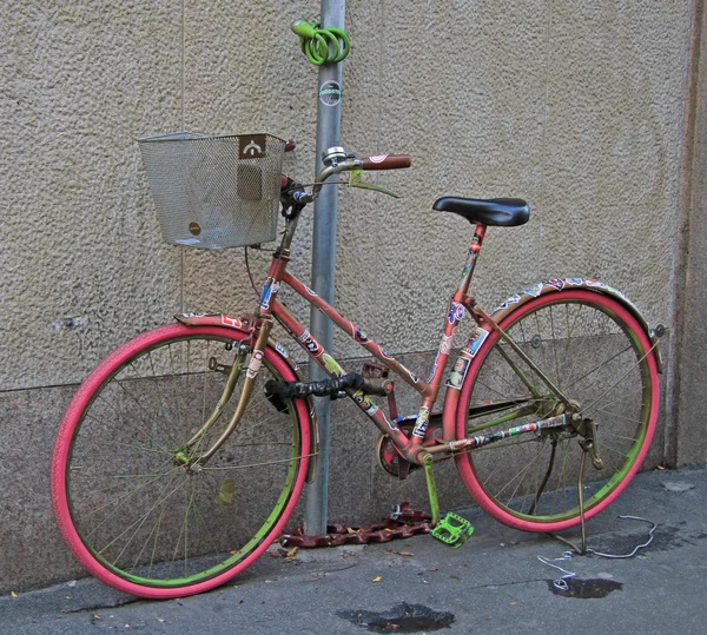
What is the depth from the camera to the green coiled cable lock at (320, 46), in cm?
318.6
